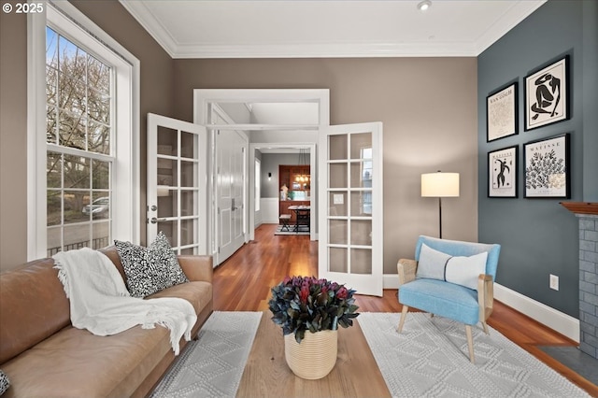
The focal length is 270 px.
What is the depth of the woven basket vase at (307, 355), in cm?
126.0
